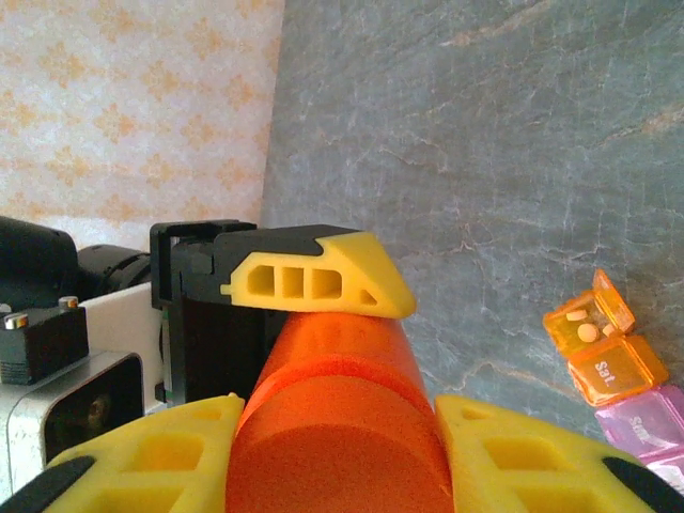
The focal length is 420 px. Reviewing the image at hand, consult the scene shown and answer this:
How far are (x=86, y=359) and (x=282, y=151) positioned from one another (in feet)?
1.780

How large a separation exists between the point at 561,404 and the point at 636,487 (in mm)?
249

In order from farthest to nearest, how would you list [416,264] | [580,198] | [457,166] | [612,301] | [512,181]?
[416,264] → [457,166] → [512,181] → [580,198] → [612,301]

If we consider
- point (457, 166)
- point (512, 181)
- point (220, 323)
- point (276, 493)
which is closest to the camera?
point (276, 493)

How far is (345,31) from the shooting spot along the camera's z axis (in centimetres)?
47.0

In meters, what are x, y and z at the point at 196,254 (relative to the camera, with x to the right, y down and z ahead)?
(-0.054, 0.001, 0.149)

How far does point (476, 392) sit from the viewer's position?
33.5 centimetres

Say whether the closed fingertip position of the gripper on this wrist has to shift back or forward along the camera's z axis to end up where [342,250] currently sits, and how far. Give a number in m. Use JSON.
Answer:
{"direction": "forward", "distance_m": 0.046}

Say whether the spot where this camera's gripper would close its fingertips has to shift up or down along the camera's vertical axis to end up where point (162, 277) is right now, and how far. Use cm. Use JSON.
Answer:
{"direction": "up", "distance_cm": 2.6}

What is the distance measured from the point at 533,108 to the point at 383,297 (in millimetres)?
214

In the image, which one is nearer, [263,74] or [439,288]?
[439,288]

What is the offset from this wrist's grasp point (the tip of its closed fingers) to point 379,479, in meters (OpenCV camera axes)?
(0.005, 0.003, -0.024)

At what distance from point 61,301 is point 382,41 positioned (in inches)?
15.24

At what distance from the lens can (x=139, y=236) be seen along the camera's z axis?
0.721 m

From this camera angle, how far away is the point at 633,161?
0.754ft

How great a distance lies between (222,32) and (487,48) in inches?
19.49

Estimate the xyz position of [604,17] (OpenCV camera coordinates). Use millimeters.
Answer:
(149, -136, 239)

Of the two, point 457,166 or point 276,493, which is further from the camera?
point 457,166

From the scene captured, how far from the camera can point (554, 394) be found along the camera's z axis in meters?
0.278

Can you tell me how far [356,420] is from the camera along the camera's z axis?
0.071m

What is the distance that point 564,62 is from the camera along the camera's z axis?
0.260m

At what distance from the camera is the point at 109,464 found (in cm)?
6.1

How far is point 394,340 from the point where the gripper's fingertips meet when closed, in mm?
35

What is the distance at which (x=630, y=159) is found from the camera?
23.1 centimetres

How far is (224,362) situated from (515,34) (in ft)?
0.931

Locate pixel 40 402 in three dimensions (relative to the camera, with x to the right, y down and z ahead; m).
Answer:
(-0.078, 0.038, 0.105)

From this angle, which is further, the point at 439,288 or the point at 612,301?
the point at 439,288
